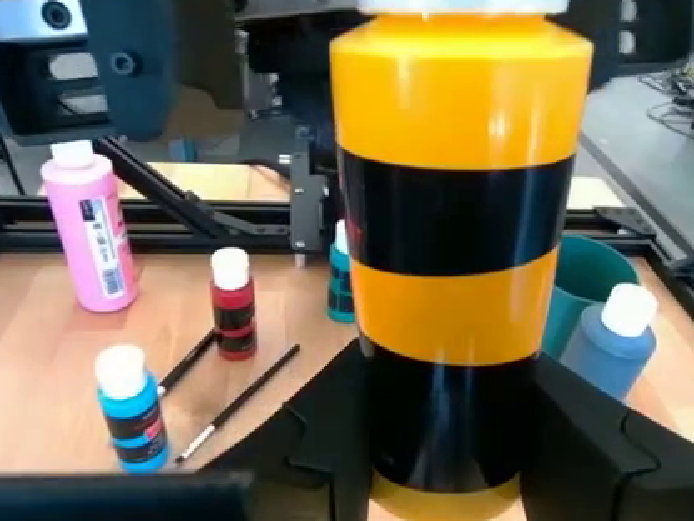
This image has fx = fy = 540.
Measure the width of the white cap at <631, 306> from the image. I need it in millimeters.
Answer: About 27mm, judging by the image.
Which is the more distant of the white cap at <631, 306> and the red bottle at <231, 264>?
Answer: The red bottle is farther.
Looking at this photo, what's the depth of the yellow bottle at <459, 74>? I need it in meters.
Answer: Roughly 0.062m.
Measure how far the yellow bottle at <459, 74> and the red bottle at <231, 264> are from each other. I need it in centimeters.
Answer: Just about 37.3cm.
